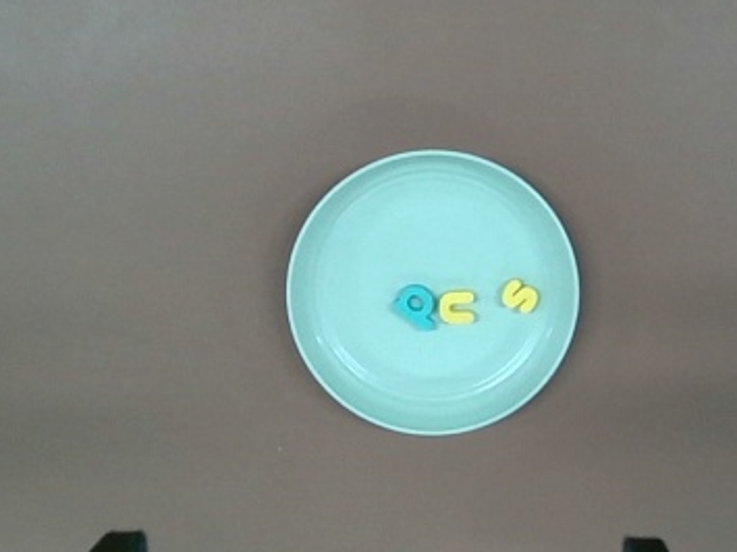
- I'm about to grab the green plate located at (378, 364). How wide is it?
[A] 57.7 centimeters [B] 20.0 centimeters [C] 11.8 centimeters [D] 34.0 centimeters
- [B] 20.0 centimeters
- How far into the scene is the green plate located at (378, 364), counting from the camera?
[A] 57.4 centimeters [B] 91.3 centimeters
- [A] 57.4 centimeters
